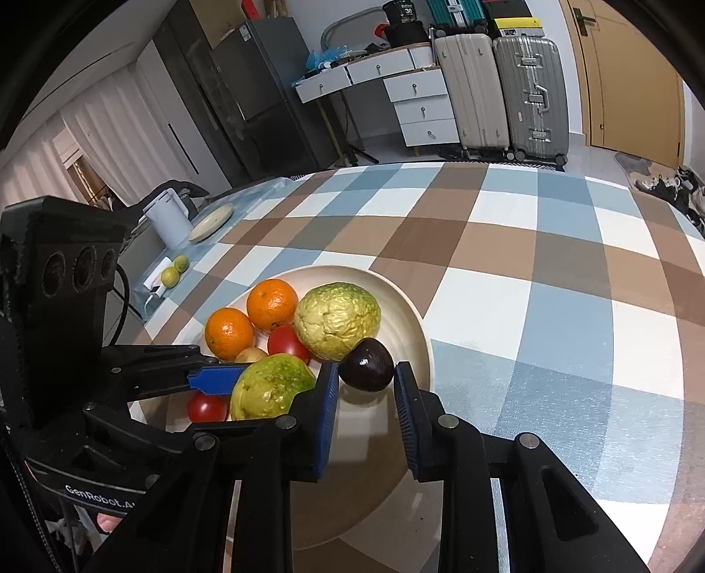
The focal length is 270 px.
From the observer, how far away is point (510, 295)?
166 millimetres

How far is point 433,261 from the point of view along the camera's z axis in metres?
0.212

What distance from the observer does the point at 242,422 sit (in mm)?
84

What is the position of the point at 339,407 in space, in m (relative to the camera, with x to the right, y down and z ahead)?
(-0.015, 0.060, 0.150)

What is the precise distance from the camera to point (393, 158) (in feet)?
5.464

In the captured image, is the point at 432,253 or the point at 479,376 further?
the point at 432,253

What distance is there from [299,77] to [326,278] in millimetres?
2143

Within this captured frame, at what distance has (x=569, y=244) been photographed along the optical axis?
0.174 m

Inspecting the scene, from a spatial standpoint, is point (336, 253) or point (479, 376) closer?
point (479, 376)

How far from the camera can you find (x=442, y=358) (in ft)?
0.509

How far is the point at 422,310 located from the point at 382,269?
5.8cm

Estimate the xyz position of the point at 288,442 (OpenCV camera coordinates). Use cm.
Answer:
(-2.2, 3.9, 6.8)

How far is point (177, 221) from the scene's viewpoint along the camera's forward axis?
2.867 feet

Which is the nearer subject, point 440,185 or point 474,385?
point 474,385

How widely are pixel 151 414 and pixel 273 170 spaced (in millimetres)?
2425

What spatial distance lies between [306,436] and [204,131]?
324.7 cm

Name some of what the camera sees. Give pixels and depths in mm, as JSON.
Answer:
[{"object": "small plate", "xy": [212, 222], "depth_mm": 775}, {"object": "white kettle", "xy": [170, 216], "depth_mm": 842}, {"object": "held guava", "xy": [271, 388], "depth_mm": 111}, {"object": "dark purple fruit", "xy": [366, 364], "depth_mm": 119}]

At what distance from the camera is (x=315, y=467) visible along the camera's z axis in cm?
6.2
